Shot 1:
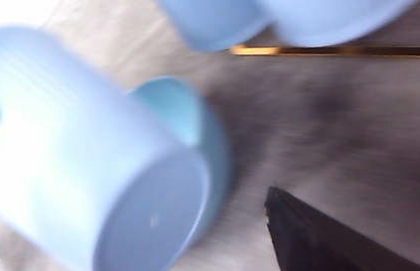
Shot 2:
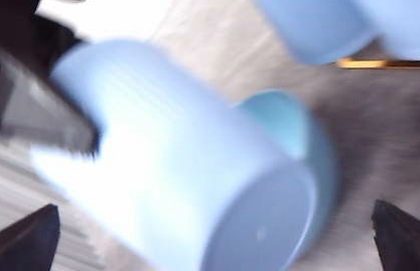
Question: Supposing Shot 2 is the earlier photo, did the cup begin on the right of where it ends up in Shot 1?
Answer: yes

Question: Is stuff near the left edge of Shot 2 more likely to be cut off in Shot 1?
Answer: yes

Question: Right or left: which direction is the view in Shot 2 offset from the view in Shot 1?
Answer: left

